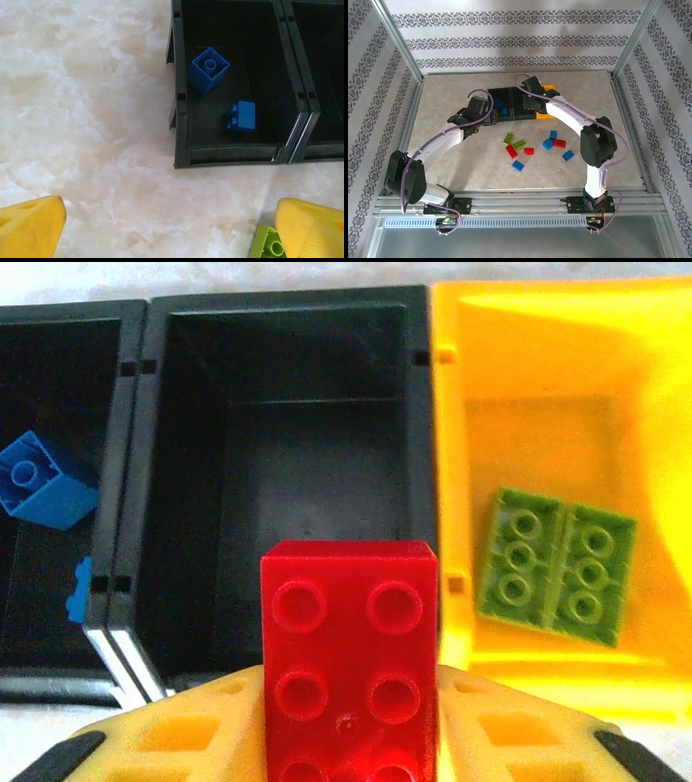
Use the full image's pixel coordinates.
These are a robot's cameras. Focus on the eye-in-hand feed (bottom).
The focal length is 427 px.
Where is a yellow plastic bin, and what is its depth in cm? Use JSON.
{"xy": [562, 359], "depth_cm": 20.6}
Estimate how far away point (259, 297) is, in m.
0.18
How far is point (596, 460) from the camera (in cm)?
23.0
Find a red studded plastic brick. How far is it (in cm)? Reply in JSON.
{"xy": [348, 641], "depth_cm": 7.5}
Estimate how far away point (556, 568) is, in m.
0.20
